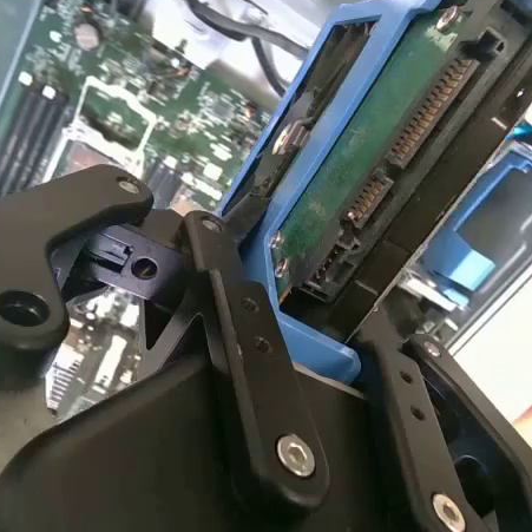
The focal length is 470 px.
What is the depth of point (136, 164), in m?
0.439
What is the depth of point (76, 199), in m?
0.100
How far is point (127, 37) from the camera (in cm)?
39.9
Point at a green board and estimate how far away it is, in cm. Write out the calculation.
Pixel: (419, 54)
Edges: (288, 261), (437, 29)
Size in pixels = sqrt((437 - 288)**2 + (261 - 29)**2) = 276 px
Actual size ~ 6.9 cm
Distance from the camera = focal length * actual size / size in pixels = 470 * 6.9 / 276 = 11.8 cm
